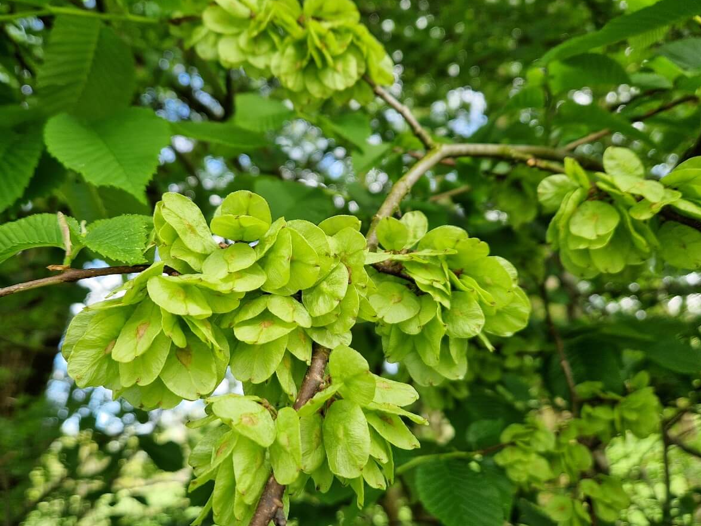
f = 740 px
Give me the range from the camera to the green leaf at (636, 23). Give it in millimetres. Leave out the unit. 263
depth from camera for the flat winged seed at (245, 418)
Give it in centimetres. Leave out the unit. 18.1
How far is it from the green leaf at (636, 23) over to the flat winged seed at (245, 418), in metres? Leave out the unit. 0.192
